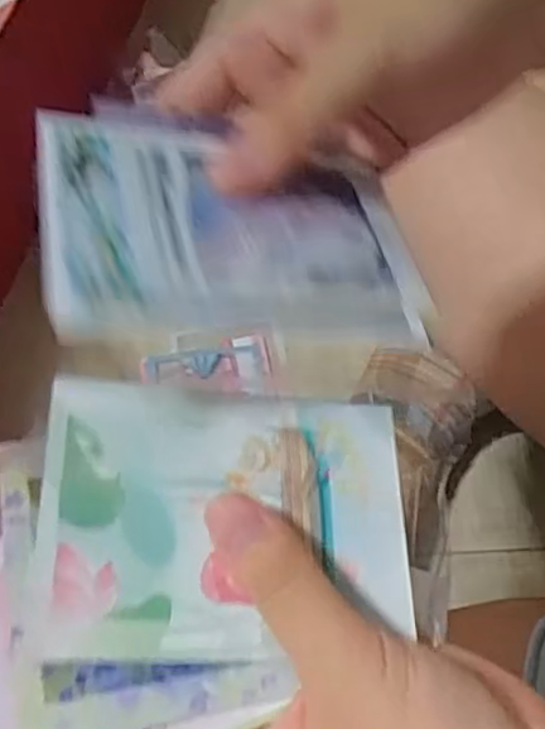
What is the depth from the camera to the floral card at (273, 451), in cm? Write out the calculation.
Edge pixels: (36, 526), (404, 523)
Physical span across the view ≈ 10.2 cm
Span in pixels = √((404 − 36)² + (526 − 523)²) = 368 px
Focal length ≈ 800 px
Depth = focal length × physical span / span in pixels = 800 × 10.2 / 368 = 22.2 cm
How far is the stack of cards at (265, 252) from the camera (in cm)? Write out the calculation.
Edge pixels: (38, 220), (391, 223)
Physical span across the view ≈ 10.3 cm
Span in pixels = √((391 − 38)² + (223 − 220)²) = 353 px
Depth = focal length × physical span / span in pixels = 800 × 10.3 / 353 = 23.3 cm
